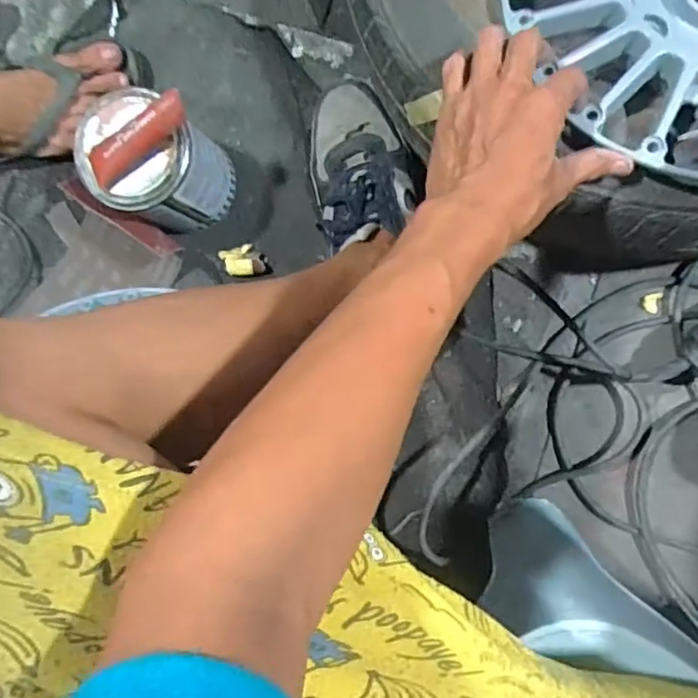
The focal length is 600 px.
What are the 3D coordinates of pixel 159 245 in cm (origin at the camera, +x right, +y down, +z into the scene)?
(-18.1, -9.8, 57.2)

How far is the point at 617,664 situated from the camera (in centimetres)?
41.0

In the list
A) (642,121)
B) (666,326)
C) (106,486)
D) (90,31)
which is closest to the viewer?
(106,486)

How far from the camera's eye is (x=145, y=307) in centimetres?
33.5

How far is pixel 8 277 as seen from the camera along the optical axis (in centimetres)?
66.8

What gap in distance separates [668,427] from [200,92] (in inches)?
23.21

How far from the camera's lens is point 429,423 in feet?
2.013

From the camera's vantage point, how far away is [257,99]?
63.5 centimetres

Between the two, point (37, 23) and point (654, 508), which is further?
point (37, 23)

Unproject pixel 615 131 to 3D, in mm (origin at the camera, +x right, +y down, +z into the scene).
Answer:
(190, -155, 428)

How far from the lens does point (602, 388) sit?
597 millimetres

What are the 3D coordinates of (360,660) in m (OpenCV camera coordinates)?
(0.005, 0.140, 0.270)

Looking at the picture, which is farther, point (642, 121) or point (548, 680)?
point (642, 121)

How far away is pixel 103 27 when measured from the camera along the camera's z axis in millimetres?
647

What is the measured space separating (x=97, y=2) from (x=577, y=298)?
598 mm

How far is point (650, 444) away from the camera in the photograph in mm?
594

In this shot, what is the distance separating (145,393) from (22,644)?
120mm

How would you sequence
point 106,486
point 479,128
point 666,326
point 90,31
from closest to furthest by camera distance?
1. point 106,486
2. point 479,128
3. point 666,326
4. point 90,31

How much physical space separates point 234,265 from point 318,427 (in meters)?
0.435

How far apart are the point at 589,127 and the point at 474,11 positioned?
0.438 ft

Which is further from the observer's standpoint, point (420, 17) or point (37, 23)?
point (37, 23)

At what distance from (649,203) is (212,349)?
32.2 cm

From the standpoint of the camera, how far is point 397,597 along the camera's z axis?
0.971ft
